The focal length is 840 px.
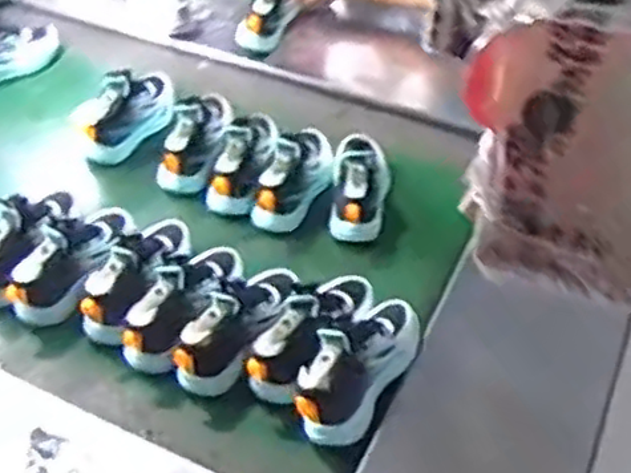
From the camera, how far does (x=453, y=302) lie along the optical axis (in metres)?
1.191

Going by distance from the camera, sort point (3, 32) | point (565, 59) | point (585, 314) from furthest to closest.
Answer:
point (3, 32), point (585, 314), point (565, 59)

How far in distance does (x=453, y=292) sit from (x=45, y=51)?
3.158 feet

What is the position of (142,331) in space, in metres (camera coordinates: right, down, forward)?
(-0.231, 0.127, 1.106)

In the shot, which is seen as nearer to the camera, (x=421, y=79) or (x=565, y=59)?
(x=565, y=59)

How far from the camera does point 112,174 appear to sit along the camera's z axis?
1399mm

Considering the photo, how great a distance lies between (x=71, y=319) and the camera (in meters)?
1.193

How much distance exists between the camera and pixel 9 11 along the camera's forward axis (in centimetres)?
172.3

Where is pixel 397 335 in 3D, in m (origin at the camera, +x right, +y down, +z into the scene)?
(0.106, 0.128, 1.081)

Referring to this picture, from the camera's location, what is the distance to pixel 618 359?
1127mm

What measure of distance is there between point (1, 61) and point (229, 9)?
1.564 feet

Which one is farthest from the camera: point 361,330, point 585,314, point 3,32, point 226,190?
point 3,32

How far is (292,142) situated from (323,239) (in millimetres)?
160

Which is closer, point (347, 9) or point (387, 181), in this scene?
point (387, 181)

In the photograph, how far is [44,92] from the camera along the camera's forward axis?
1.639m

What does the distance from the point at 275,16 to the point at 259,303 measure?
714 mm

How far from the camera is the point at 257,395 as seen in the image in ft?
3.504

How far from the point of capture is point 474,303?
1.185 metres

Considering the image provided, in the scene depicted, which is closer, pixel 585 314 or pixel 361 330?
pixel 361 330

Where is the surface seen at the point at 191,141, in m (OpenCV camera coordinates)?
(-0.206, -0.158, 1.387)

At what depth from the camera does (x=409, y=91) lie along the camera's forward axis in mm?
1891

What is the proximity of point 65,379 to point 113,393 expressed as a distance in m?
0.070

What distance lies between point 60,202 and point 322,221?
1.379 ft
